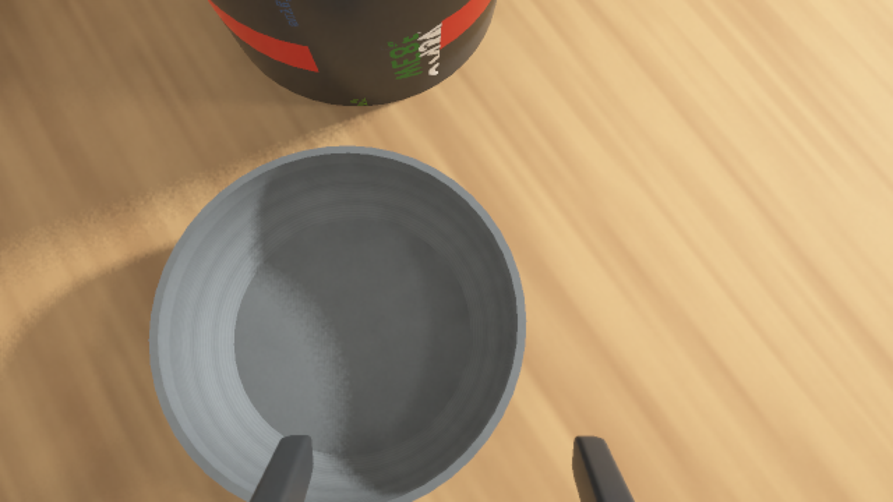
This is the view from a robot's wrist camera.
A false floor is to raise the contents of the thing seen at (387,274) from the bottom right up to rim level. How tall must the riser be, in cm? 1.8
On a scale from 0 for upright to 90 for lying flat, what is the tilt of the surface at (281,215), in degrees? 37
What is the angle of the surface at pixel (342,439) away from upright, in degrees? 90
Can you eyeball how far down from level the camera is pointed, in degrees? 75
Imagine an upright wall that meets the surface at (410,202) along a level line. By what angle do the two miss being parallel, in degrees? 34
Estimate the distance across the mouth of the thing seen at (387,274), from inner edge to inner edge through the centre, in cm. 6.7
